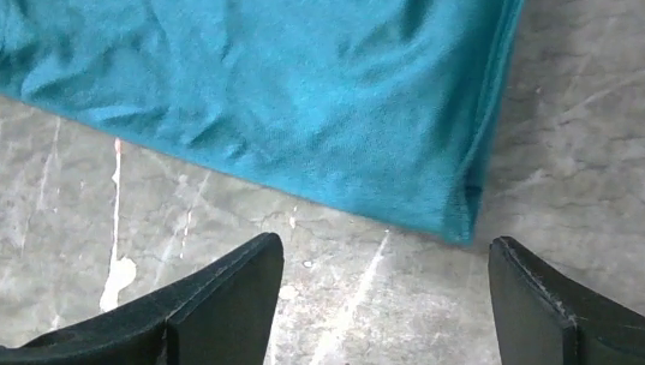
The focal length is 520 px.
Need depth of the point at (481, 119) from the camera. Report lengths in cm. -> 17.8
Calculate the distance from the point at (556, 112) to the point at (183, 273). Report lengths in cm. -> 16.4
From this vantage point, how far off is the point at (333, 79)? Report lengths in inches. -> 7.8
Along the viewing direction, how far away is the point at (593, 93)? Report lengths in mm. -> 163
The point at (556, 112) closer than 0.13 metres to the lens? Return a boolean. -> False
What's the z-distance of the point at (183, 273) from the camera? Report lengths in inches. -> 9.2
